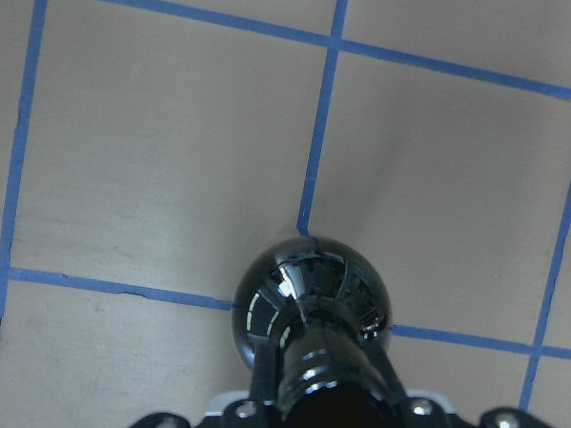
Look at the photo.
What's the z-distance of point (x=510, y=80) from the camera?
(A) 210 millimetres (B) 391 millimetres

B

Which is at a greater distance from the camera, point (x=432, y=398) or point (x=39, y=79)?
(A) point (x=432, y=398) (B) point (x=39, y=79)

B

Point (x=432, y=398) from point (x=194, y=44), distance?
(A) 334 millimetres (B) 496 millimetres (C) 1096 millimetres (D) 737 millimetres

A

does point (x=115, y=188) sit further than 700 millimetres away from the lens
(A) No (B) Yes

A

